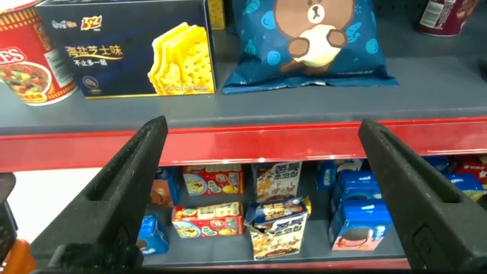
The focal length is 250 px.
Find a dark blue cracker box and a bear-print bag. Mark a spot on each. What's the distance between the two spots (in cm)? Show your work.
Dark blue cracker box: at (125, 46), depth ≈ 26.1 cm
Bear-print bag: at (308, 39), depth ≈ 26.6 cm
Gap across the image ≈ 19.2 cm
Depth gap = 26.6 − 26.1 = 0.5 cm
Total distance = √(gap across the image² + depth gap²) = √(19.2² + 0.5²) = 19.2 cm
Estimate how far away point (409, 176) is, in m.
0.088
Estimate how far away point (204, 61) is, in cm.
27.2
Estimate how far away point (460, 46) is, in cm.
38.0
